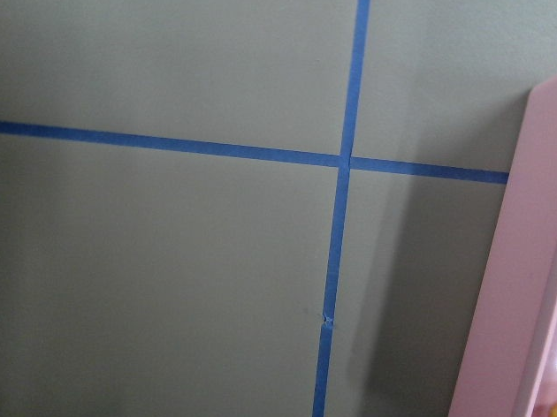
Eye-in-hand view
Of the surface at (125, 230) and the surface at (530, 362), the camera is farther from the surface at (125, 230).
The distance between the lens and the surface at (402, 342) is 350 mm.
The distance between the lens and the surface at (113, 79) is 333 mm.
The 3D distance between the surface at (530, 362) and the surface at (113, 79) comes to 360 mm.
Relative to the camera, the surface at (548, 389) sits at a depth of 346 mm.
